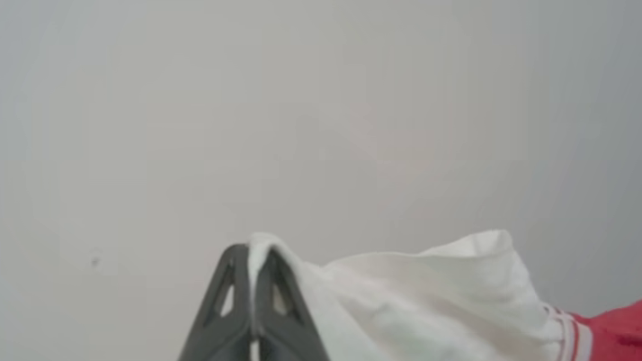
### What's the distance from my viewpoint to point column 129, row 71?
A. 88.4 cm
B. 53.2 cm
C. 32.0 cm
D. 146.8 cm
C

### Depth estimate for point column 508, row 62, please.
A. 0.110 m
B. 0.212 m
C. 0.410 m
C

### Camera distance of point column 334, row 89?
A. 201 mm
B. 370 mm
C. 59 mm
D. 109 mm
B

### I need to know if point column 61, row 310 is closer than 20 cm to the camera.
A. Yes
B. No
B

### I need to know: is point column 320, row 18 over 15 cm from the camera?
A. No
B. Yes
B

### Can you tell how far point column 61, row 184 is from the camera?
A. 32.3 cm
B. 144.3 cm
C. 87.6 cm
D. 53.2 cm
A

